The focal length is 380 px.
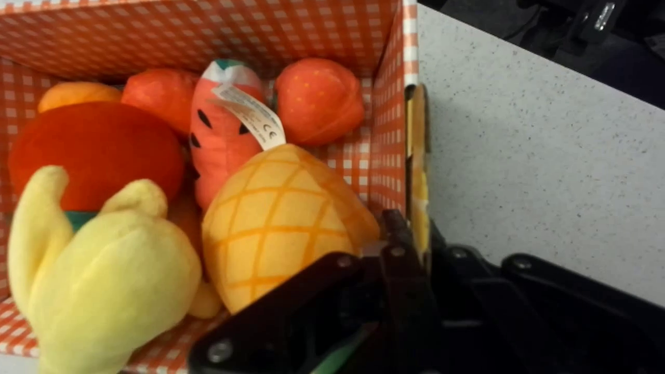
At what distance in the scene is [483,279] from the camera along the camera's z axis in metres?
0.105

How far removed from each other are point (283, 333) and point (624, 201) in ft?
0.890

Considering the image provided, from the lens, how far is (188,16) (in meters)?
0.184

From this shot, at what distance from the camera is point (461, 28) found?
0.828 feet

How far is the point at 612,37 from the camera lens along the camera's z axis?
270mm

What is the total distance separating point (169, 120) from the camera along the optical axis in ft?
0.766

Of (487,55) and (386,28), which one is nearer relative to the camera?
(386,28)

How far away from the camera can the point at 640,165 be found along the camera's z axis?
256 mm

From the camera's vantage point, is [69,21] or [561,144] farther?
[561,144]

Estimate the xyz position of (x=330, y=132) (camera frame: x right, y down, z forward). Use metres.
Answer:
(-0.002, -0.034, 0.232)

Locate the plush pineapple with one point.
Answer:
(280, 218)

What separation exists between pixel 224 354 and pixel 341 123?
0.167 meters

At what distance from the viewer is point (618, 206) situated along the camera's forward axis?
26.2cm

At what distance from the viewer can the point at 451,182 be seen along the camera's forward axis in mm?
274

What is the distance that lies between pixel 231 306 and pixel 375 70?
6.35 inches

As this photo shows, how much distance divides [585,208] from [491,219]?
0.205 ft

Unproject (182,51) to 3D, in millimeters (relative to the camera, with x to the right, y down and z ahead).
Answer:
(-87, -79, 219)

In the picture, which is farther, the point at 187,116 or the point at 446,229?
the point at 446,229
